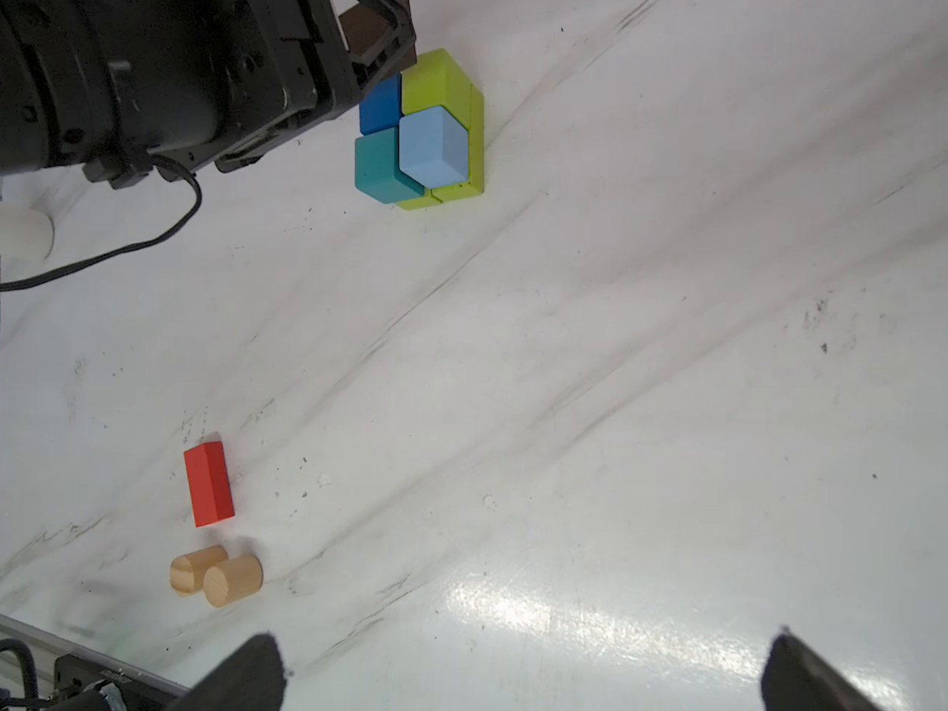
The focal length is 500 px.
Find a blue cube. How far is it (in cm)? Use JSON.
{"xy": [382, 113], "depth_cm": 29.4}
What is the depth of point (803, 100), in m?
0.242
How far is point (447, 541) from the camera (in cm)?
32.3
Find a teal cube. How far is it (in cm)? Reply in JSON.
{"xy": [382, 180], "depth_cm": 29.4}
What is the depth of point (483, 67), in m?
0.318
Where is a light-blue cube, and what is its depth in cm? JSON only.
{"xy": [430, 131], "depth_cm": 27.9}
